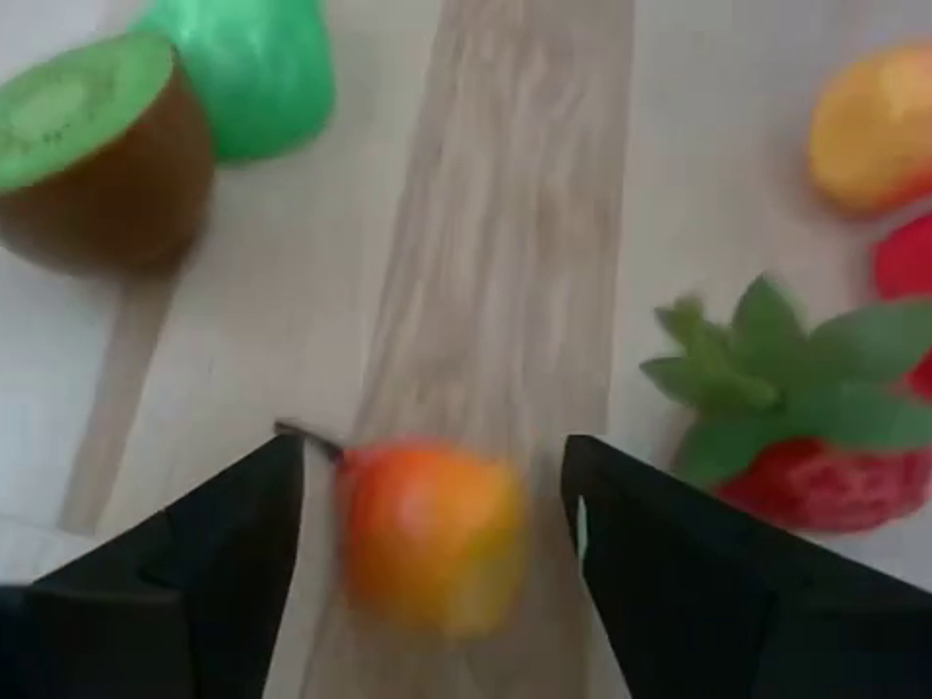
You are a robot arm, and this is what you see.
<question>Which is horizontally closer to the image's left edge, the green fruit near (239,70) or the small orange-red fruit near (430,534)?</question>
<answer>the green fruit</answer>
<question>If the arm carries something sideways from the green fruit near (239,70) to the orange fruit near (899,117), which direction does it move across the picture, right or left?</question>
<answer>right</answer>
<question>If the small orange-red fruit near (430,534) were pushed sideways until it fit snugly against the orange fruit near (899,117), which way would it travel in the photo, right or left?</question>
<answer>right</answer>
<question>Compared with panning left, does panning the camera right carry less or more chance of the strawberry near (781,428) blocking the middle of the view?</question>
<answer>more</answer>
